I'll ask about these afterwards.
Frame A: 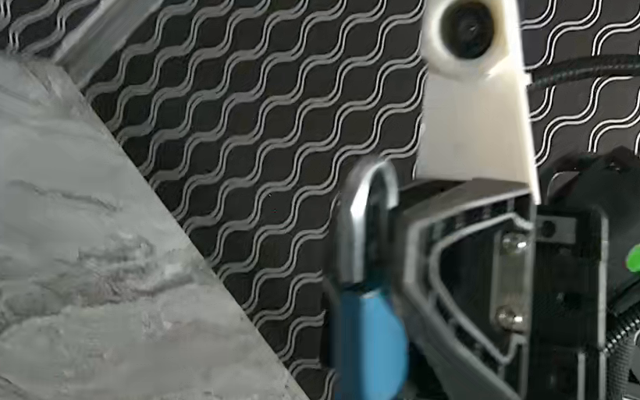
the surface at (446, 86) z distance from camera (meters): 0.19
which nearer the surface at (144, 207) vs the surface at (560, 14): surface at (560, 14)
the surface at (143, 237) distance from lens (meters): 0.70
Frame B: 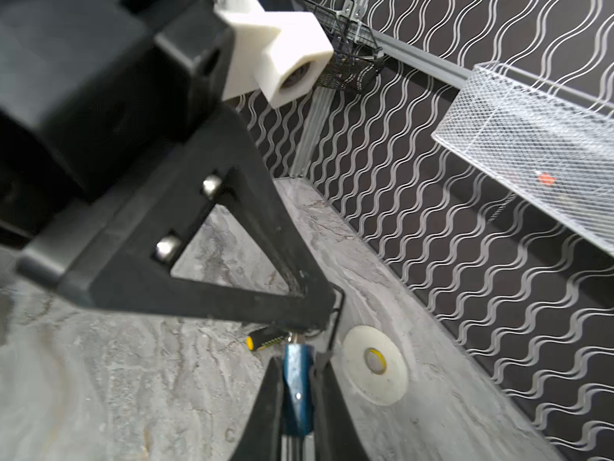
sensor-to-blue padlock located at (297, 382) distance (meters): 0.08
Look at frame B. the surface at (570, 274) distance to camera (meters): 0.44
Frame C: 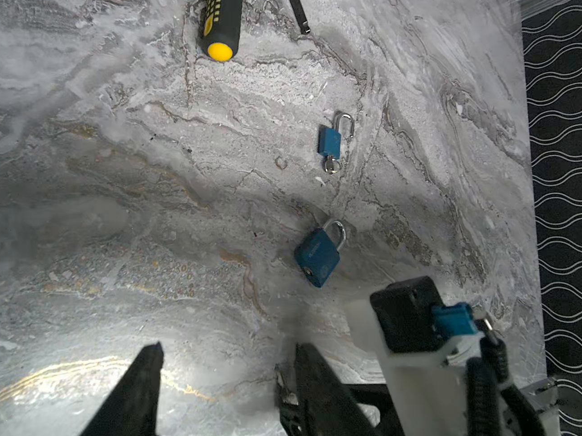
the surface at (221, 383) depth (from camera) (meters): 0.23
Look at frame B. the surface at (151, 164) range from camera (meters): 0.07
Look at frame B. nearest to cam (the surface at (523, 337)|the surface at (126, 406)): surface at (126, 406)
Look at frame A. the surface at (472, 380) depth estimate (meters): 0.14
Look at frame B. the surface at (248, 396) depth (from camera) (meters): 0.35
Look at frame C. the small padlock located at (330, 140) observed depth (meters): 0.30
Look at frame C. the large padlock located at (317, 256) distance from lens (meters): 0.28
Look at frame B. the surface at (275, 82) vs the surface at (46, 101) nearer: surface at (46, 101)
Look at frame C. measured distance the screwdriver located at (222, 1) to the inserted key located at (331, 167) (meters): 0.17
